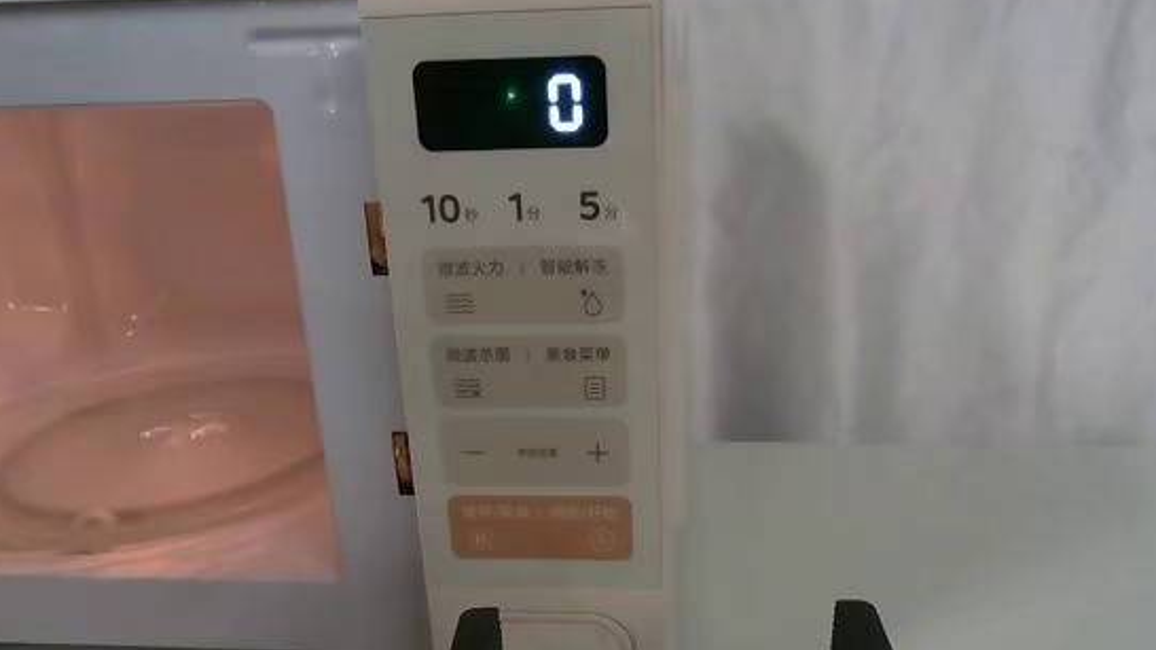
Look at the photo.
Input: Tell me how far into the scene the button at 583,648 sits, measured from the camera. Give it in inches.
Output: 11.1 in
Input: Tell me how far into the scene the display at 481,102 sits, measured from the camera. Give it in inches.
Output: 9.0 in
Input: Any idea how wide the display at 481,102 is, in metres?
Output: 0.023 m
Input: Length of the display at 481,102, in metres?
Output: 0.053 m
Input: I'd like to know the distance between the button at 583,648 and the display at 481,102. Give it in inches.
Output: 7.1 in
